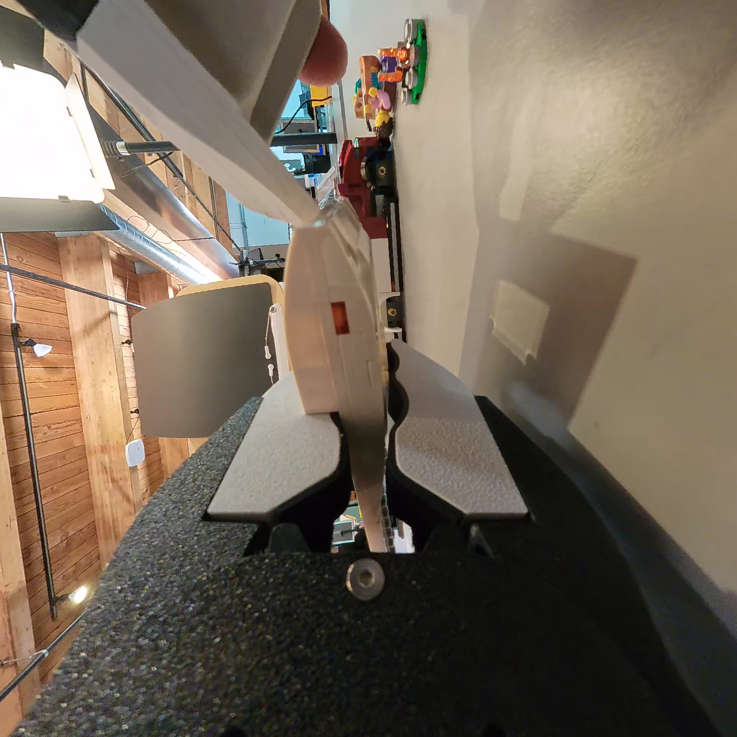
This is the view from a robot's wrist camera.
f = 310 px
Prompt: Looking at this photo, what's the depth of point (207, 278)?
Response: Around 472.8 centimeters.

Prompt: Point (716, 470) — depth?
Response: Point (716, 470) sits about 5.2 centimeters away.

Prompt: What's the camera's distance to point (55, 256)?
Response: It's 305.3 centimeters away.

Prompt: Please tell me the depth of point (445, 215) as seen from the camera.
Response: About 15.0 centimeters from the camera.

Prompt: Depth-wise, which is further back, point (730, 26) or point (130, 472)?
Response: Point (130, 472), I'd say.

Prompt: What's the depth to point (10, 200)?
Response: Maybe 53.6 centimeters.

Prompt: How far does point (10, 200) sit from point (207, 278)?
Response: They're about 470.7 centimeters apart.

